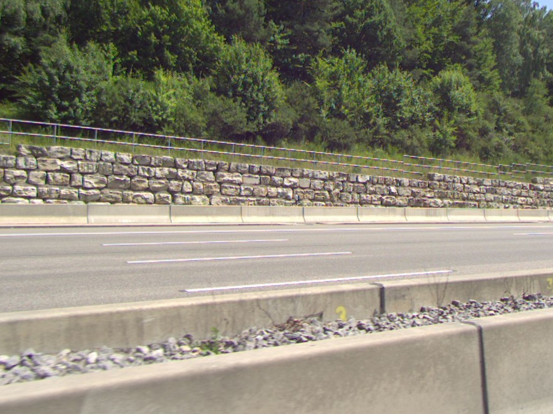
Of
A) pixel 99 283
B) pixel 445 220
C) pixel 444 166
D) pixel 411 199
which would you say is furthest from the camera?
pixel 444 166

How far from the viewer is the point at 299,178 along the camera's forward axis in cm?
3184

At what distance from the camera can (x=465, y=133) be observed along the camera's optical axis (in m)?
47.5

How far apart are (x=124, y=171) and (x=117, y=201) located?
449cm

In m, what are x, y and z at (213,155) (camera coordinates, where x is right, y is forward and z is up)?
(-3.51, 29.69, 2.72)

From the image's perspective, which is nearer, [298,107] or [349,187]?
[349,187]

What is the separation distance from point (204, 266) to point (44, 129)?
69.6 feet

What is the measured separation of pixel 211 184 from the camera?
28.7 metres

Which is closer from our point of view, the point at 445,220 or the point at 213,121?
the point at 445,220

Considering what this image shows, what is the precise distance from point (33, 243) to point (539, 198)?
137 ft

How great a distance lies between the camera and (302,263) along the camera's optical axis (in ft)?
36.7

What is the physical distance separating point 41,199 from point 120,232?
8.91m

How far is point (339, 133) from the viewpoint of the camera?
128 feet

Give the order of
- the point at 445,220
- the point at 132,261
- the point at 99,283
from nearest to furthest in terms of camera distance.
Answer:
the point at 99,283, the point at 132,261, the point at 445,220

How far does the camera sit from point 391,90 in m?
43.5

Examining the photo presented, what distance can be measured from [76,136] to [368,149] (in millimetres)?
21353

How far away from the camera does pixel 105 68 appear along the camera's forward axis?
30.7 meters

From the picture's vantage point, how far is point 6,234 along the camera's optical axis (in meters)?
15.7

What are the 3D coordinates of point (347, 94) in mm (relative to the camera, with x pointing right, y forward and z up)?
(5450, 40783, 8224)

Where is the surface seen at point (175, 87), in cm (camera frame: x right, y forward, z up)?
(-632, 3356, 721)

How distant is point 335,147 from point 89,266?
3048 cm

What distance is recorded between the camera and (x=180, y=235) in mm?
16708

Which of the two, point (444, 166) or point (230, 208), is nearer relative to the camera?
point (230, 208)
